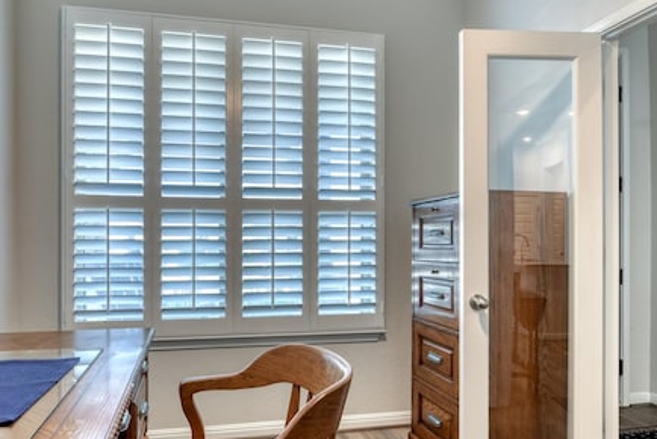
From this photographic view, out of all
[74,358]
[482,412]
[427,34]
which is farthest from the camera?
[427,34]

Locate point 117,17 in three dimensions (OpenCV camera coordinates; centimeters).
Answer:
(-113, -107, 243)

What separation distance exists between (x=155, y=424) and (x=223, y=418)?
0.38 meters

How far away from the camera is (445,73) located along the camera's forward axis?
3.07 m

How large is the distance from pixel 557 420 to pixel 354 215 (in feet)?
4.65

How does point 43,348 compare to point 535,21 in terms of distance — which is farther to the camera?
point 535,21

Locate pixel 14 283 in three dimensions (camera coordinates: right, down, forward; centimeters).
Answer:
(-160, 33, 221)

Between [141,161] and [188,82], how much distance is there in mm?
504

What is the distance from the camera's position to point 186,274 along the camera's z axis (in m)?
2.47

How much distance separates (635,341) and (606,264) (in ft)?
6.06

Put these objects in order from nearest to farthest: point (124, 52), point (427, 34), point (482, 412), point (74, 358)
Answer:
point (74, 358) < point (482, 412) < point (124, 52) < point (427, 34)

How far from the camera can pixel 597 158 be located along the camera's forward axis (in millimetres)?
2127

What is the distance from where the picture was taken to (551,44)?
2.13 meters

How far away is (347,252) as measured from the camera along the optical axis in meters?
2.77

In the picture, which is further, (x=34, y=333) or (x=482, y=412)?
(x=482, y=412)

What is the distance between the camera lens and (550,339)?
7.29 feet

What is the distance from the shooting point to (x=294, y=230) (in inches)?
105

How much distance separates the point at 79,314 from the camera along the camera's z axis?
2.30m

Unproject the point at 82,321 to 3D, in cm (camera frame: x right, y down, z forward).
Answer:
(-130, 54, 231)

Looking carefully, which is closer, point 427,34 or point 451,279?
point 451,279

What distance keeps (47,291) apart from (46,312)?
0.37 ft

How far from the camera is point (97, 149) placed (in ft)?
7.79

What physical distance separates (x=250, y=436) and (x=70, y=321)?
46.7 inches
